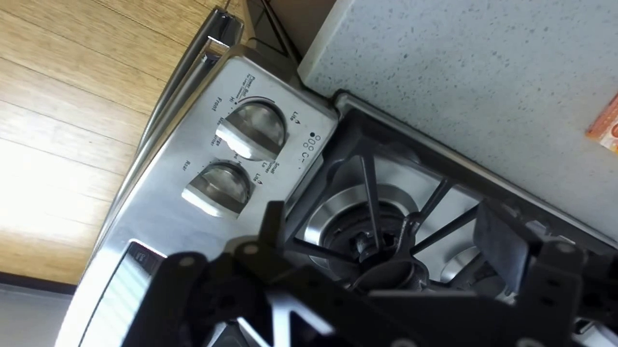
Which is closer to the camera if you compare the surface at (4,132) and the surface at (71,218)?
When the surface at (4,132) and the surface at (71,218) are compared by distance to the camera, the closer is the surface at (4,132).
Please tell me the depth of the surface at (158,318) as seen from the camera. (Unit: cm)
Along the camera's viewing axis, the surface at (158,318) is 8.5 centimetres out.
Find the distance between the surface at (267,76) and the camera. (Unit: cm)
In this image, the depth of the surface at (267,76) is roughly 29.3 centimetres.
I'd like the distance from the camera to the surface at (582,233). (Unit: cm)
From the viewpoint of this photo, the surface at (582,233) is 48.2 centimetres away.
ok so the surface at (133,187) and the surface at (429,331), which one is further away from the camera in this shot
Seen from the camera, of the surface at (133,187) and the surface at (429,331) the further one is the surface at (133,187).
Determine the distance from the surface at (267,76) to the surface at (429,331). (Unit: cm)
The Euclidean distance from the surface at (267,76) to the surface at (429,331) measures 25.0 centimetres.
